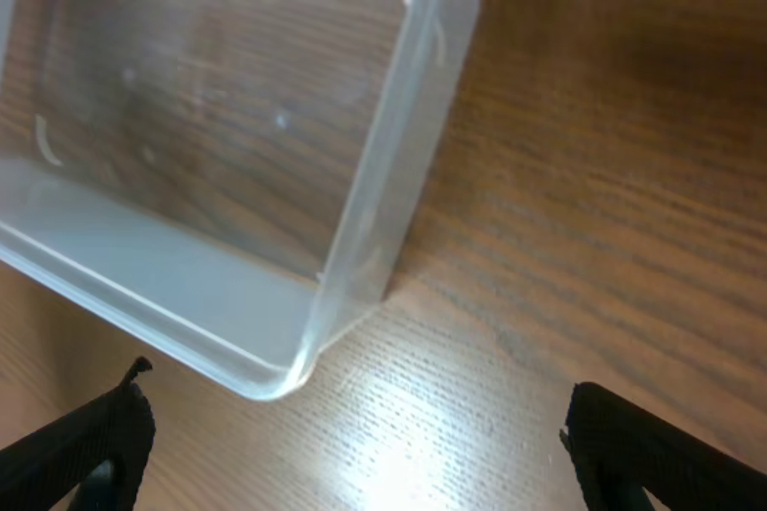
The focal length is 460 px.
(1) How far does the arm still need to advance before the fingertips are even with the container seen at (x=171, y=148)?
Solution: roughly 212 mm
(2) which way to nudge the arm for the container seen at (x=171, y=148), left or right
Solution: left
